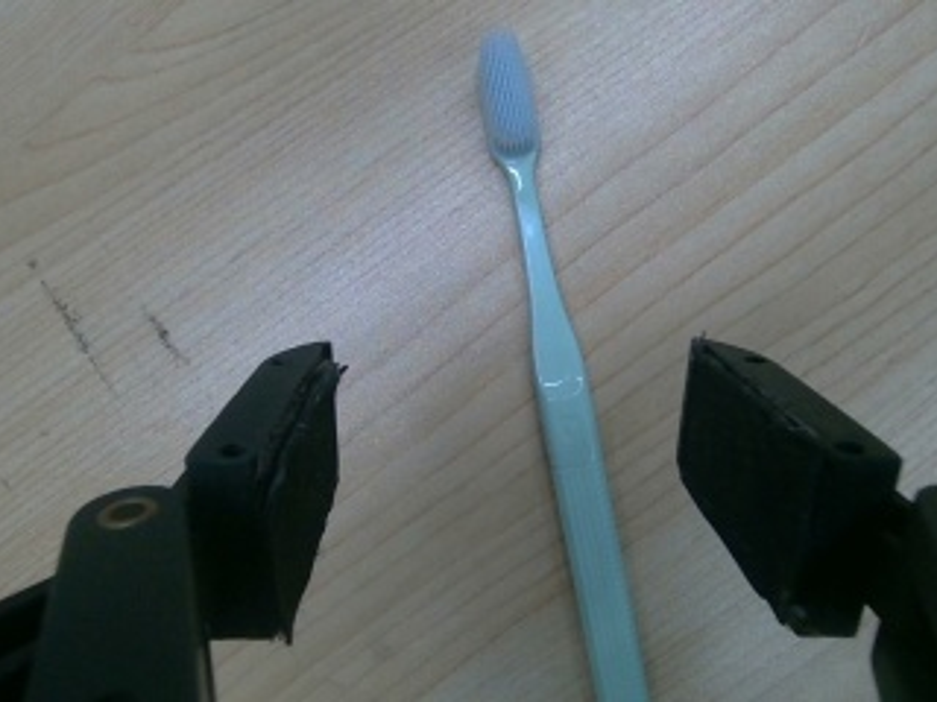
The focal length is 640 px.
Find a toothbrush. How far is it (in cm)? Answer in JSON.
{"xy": [563, 425], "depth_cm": 15.3}
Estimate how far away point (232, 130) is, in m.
0.164
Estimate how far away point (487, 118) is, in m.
0.149
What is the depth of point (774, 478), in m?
0.078
